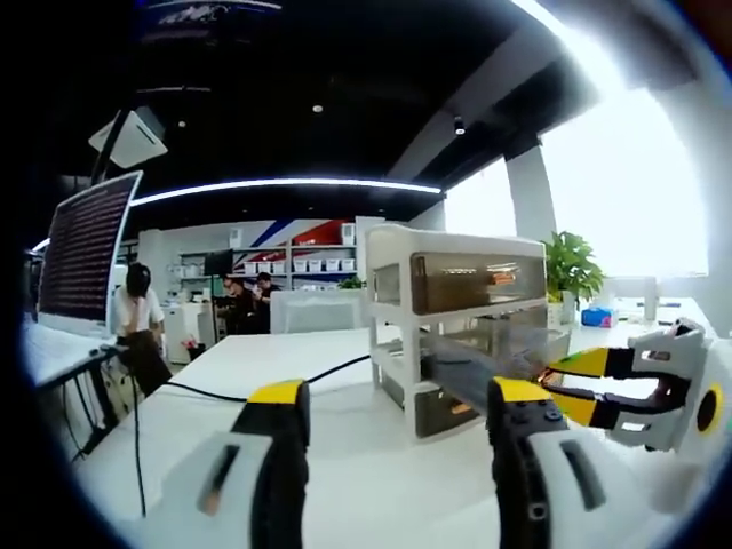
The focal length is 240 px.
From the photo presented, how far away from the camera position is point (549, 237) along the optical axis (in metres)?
2.177

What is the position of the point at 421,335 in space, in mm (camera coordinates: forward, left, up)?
(233, -31, -53)

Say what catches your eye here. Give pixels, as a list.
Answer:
- white bench (286, 378)

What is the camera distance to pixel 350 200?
4930mm

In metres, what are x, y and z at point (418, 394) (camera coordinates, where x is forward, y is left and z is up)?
(0.226, -0.029, -0.114)

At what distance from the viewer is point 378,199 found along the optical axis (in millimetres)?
4968

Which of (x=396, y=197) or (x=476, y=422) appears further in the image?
(x=396, y=197)

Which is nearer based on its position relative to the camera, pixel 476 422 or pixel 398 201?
pixel 476 422

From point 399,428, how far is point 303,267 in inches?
197.24

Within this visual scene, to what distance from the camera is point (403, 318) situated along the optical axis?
0.797 feet

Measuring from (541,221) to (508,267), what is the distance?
2612 mm

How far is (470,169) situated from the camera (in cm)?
336.6

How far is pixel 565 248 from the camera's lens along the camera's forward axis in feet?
2.389

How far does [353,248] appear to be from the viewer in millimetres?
5341

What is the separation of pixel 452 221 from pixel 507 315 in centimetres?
414.8

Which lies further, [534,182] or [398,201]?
[398,201]

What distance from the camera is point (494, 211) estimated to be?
3040 millimetres

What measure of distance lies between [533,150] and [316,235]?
445.1 centimetres
